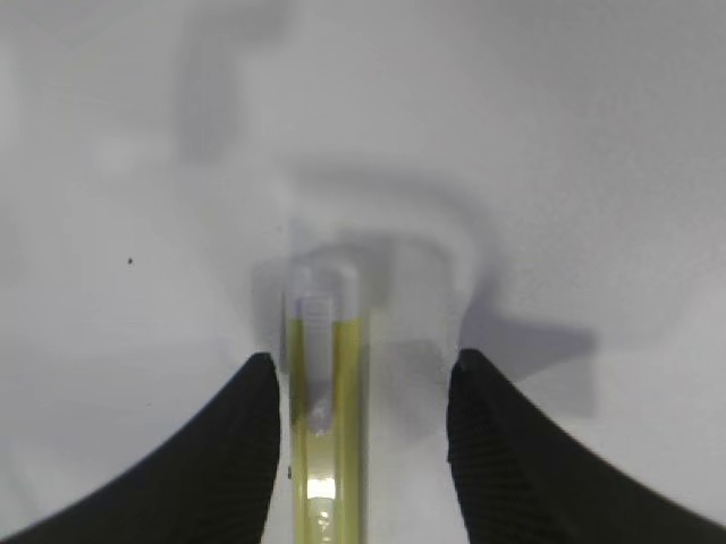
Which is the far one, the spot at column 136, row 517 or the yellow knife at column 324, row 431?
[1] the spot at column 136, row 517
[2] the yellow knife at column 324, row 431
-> 2
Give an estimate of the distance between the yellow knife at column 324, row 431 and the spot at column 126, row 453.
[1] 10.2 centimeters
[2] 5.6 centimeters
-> 2
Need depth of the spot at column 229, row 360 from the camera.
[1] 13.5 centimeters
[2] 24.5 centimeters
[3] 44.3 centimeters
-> 1
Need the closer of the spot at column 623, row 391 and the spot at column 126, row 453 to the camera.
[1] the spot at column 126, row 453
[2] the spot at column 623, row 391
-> 2
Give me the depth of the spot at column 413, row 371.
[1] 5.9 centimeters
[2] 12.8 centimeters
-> 2
